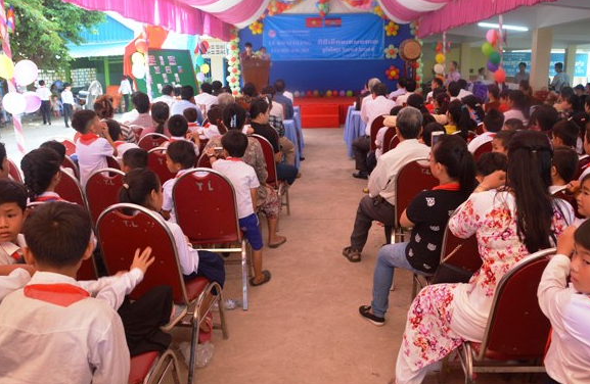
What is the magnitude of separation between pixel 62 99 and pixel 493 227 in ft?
46.2

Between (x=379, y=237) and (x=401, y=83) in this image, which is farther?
(x=401, y=83)

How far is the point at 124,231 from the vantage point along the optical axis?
201cm

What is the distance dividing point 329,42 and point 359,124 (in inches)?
287

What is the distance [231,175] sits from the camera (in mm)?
3111

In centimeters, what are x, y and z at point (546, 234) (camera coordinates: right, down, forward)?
(89, 15, 176)

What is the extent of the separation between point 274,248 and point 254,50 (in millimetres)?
11255

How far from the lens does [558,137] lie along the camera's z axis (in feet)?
10.6

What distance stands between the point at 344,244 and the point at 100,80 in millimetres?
18841

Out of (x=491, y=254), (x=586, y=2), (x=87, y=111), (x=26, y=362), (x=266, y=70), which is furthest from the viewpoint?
(x=266, y=70)

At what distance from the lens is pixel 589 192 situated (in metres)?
2.04

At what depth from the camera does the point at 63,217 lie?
1.43 meters

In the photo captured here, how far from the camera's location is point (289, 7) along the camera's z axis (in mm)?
13496

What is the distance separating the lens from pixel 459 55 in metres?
19.8

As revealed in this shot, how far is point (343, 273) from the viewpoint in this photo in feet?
11.5

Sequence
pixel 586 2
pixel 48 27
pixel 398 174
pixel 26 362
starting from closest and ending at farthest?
pixel 26 362 < pixel 398 174 < pixel 586 2 < pixel 48 27

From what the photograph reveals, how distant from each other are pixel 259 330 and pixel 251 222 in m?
0.68

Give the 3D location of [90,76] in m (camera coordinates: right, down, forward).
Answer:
(-8.17, -4.64, 20.34)

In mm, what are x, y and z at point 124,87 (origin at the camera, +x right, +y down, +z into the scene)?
(-5107, -3137, 15210)

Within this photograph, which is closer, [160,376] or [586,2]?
[160,376]

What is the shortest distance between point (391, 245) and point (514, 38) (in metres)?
16.3

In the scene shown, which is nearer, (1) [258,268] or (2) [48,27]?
(1) [258,268]

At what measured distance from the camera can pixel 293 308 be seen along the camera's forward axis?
9.89ft
